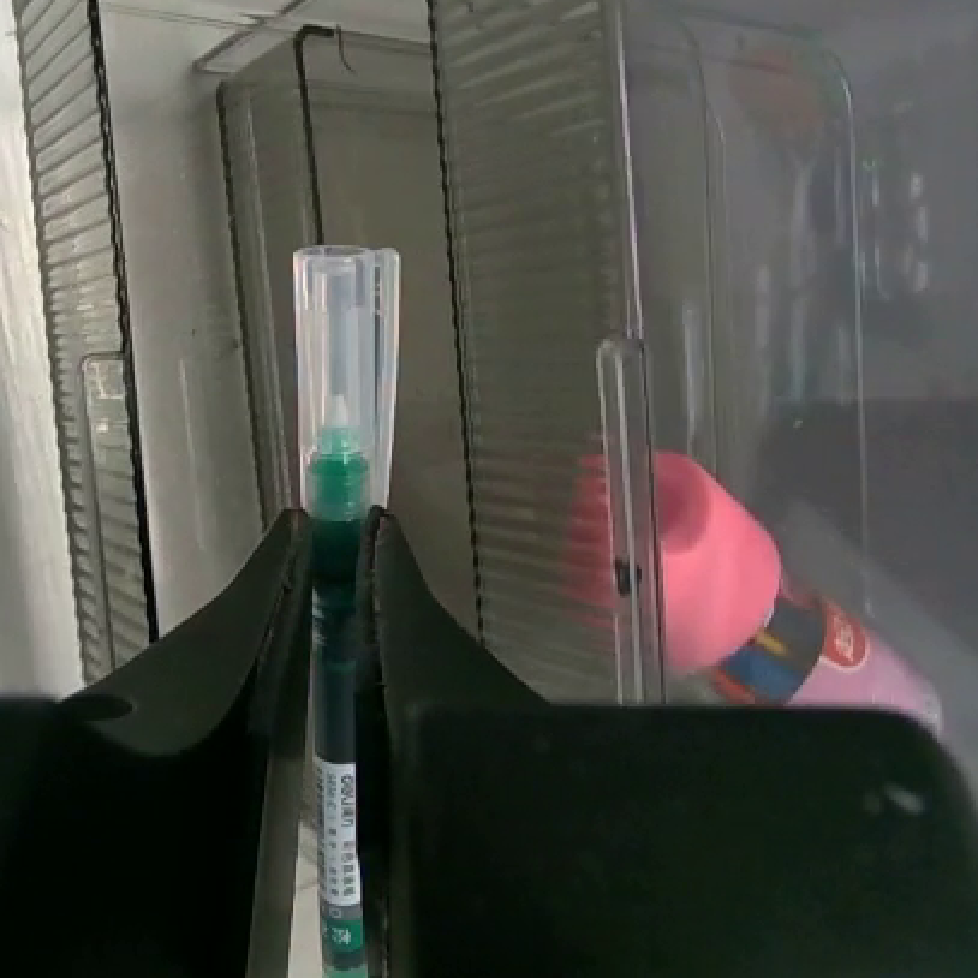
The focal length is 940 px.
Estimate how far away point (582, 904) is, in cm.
3.0
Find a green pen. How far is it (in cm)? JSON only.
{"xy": [344, 284], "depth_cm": 15.1}
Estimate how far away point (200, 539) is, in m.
0.293
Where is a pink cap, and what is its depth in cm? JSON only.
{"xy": [719, 549], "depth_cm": 19.5}
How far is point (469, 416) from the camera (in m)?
0.208
